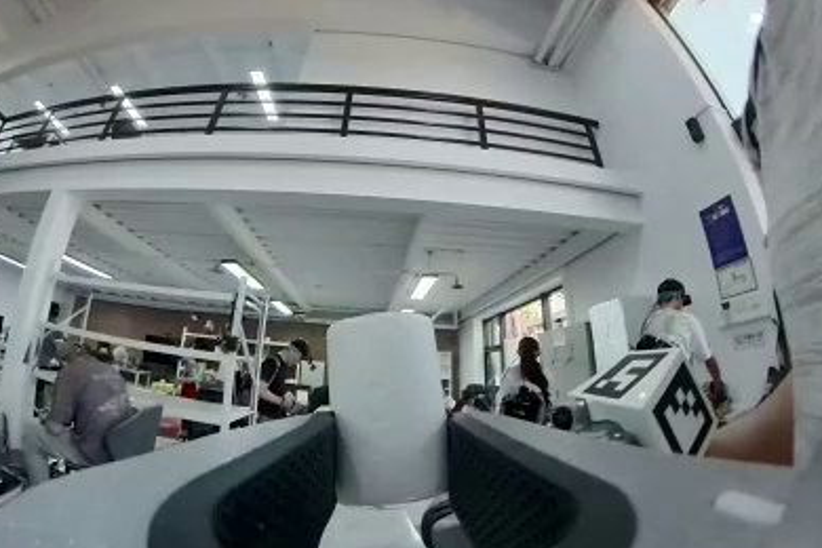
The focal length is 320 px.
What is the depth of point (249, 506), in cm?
6.3
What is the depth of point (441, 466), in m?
0.10
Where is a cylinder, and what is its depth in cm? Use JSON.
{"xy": [386, 395], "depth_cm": 10.7}
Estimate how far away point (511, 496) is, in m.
0.07
